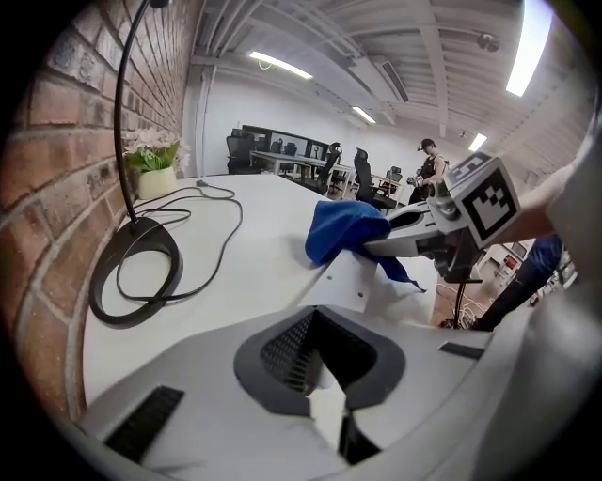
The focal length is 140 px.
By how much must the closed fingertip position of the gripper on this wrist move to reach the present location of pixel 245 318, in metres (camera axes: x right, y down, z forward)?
(-0.074, 0.029, 0.010)

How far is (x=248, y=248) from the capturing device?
206 mm

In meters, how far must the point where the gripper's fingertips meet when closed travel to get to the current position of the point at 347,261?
0.076

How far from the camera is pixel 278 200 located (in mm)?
403

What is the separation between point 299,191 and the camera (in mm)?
533

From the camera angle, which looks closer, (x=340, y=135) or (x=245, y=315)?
(x=245, y=315)

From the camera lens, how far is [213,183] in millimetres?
434

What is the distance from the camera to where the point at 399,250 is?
0.156 meters

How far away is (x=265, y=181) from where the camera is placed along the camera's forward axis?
565 mm

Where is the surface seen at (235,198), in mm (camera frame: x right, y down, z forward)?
(-212, -98, 355)

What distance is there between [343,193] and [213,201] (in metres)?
3.443

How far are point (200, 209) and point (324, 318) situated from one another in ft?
1.106

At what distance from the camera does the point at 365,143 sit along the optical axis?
4.495 metres

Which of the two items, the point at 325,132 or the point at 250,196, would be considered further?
the point at 325,132

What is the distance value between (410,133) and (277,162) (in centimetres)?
461.9

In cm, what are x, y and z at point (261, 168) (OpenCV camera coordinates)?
(-108.3, -140.0, 277.2)

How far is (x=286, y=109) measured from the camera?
3074 mm

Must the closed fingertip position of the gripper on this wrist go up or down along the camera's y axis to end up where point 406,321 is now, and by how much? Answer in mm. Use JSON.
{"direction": "down", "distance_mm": 58}

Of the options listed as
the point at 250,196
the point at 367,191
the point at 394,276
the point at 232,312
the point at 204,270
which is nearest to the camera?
the point at 232,312

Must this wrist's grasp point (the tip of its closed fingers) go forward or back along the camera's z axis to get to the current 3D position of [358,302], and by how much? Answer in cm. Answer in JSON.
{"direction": "forward", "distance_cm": 2.6}

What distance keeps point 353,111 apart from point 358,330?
5.929 metres

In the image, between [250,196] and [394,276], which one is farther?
[250,196]

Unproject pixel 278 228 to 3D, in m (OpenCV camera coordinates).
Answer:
(-0.066, -0.011, 0.273)

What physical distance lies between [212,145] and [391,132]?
540.0 cm

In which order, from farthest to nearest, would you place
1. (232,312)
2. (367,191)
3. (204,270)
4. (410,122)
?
(410,122)
(367,191)
(204,270)
(232,312)

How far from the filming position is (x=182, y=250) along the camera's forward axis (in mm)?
165

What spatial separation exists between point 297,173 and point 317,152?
1579 mm
